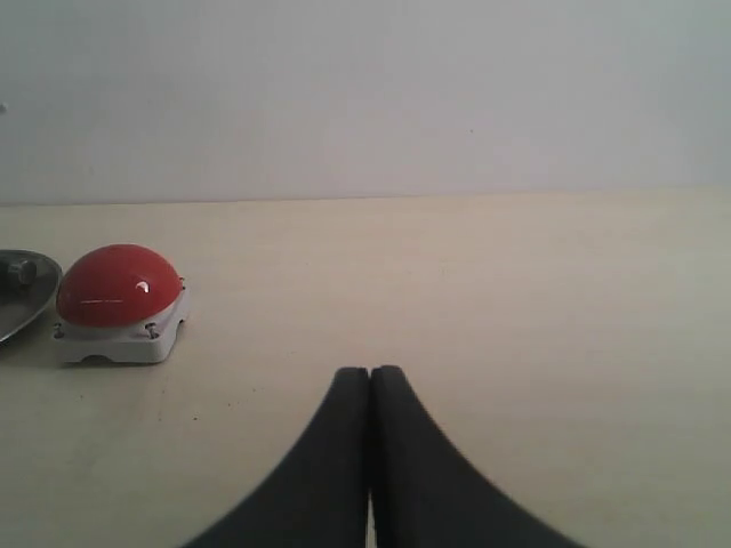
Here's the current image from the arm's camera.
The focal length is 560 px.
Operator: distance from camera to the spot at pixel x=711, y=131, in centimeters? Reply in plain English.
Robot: The depth of the spot at pixel x=711, y=131 is 65.2 cm.
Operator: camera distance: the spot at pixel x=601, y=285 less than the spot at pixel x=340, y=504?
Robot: no
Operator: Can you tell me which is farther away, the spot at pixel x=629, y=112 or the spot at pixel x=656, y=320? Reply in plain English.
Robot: Comparing how far the spot at pixel x=629, y=112 and the spot at pixel x=656, y=320 are from the camera, the farther is the spot at pixel x=629, y=112.
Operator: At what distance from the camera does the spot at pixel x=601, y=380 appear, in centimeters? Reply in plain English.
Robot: The spot at pixel x=601, y=380 is at a depth of 39.1 cm.
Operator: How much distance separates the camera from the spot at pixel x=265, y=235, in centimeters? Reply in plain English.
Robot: In this image, the depth of the spot at pixel x=265, y=235 is roughly 60.1 cm.
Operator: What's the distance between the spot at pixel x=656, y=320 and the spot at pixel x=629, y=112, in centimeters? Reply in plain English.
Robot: A straight line from the spot at pixel x=656, y=320 to the spot at pixel x=629, y=112 would be 28.9 cm long.
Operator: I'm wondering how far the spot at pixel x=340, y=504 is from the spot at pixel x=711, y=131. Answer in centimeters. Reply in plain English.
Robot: The actual distance between the spot at pixel x=711, y=131 and the spot at pixel x=340, y=504 is close to 72.7 cm.
